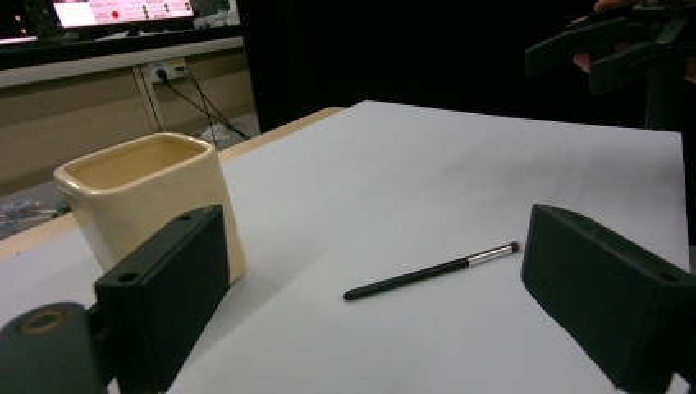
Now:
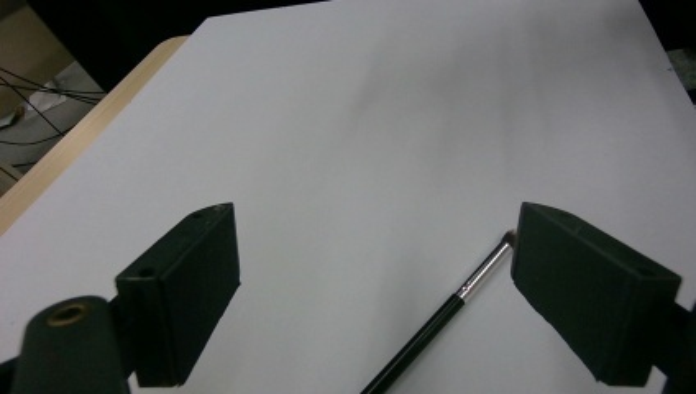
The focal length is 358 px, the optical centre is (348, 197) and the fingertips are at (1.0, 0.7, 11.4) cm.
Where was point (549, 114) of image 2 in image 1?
[579, 199]
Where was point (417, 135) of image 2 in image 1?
[480, 192]
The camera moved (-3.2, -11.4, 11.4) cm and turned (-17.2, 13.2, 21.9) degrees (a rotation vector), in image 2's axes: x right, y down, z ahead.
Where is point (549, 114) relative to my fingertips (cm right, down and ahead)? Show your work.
Same point in image 1: (579, 199)
Lens distortion: small
Corrected for the turn = (579, 199) rotated by (17.2, -13.2, -21.9) degrees = (455, 26)
Parallax in x = 455 - 549 = -94 px
Pixels from centre = 455 - 348 = 107 px
Depth = (focal length × move right - pixels from centre × move ahead) / parallax = (358 × (-3.2) - 107 × 11.4) / (-94) = (-1145.6 - 1219.8) / (-94) = -2365.4 / (-94) = 25.2 cm
Right of the camera ≈ 14.3 cm
Down from the camera ≈ -5.9 cm
Offset = (right, down, depth) - fingertips = (14.3, -5.9, 25.2) - (1.0, 0.7, 11.4) = (13.3, -6.6, 13.8) cm
Would the fingertips close on that exact spot? no
